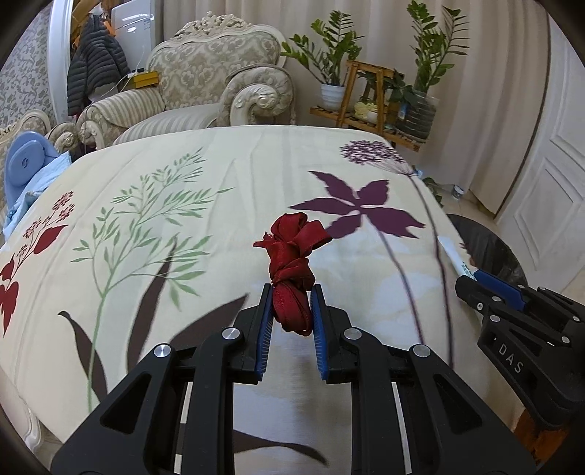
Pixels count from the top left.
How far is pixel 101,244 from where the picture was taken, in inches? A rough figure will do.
About 7 in
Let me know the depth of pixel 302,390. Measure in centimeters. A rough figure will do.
About 11 cm
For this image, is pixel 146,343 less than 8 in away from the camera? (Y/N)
Y
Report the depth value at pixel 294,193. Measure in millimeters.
About 243 mm
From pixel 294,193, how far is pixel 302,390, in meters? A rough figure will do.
About 0.19 m
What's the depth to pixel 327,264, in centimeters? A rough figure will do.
About 18 cm
